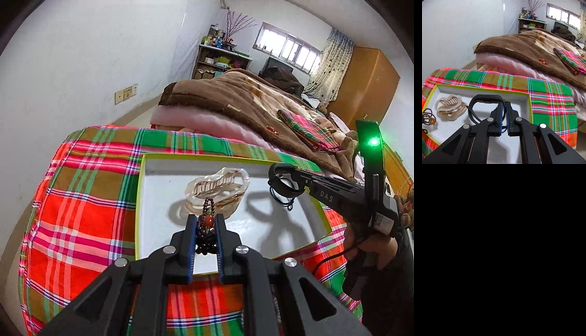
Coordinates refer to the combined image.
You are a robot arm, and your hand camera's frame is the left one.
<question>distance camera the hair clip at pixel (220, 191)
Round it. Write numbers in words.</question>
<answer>Nineteen centimetres.</answer>
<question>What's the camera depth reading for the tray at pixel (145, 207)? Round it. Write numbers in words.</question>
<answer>Eighteen centimetres.</answer>
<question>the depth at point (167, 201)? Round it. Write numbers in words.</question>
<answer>Twenty centimetres.</answer>
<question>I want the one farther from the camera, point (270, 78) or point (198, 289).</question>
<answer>Point (270, 78).</answer>
